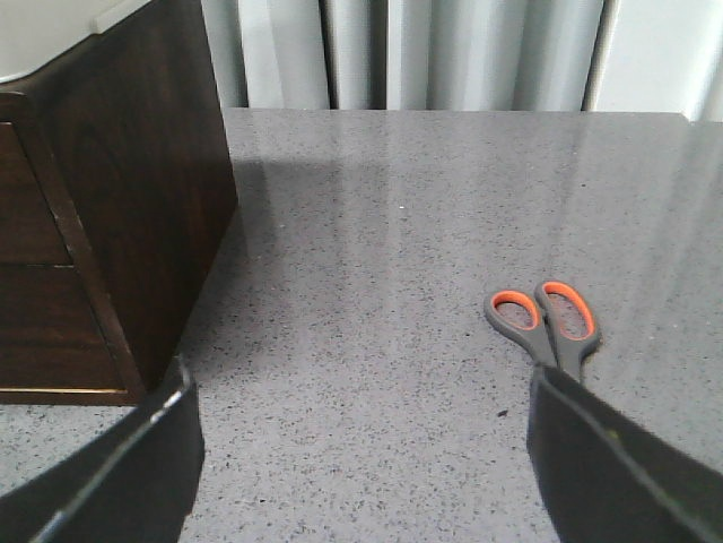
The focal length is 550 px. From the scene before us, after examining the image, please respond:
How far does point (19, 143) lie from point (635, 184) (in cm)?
53.5

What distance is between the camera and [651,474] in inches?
2.93

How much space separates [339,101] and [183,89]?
1.214 feet

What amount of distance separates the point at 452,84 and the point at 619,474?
0.70m

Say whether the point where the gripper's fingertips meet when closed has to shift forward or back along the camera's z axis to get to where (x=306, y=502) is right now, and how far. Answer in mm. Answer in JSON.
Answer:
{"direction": "forward", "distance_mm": 187}

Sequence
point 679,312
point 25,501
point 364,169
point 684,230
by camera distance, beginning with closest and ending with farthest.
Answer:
point 25,501 → point 679,312 → point 684,230 → point 364,169

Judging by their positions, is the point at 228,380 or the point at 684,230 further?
the point at 684,230

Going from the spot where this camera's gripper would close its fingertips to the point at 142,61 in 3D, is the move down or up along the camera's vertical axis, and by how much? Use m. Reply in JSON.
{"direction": "up", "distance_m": 0.151}

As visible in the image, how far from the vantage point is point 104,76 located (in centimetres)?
29.2

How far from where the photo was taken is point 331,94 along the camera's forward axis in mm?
747

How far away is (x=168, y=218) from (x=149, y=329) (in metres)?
0.08

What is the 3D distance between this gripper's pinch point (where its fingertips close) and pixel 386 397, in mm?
249

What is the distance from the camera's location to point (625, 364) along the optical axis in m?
0.38

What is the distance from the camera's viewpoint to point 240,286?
45.1cm

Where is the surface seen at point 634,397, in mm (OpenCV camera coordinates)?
(171, 88, 356)

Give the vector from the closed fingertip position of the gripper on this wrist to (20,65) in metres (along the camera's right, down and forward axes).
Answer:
(-0.151, -0.116, 0.125)

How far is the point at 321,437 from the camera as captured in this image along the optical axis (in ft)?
1.10

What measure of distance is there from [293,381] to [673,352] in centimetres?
26.3

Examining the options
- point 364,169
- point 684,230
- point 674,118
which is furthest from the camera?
point 674,118

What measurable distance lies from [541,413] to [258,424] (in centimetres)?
27.3

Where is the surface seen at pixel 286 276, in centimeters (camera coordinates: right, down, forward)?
(-6.6, 1.4, 46.0)

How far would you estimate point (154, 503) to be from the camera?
0.09 meters

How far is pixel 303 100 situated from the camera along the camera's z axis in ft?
2.41

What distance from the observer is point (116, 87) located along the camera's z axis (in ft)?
1.00

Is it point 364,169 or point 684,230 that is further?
point 364,169

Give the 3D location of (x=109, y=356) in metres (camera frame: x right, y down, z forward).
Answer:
(-0.152, 0.058, 0.330)

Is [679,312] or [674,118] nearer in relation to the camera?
[679,312]
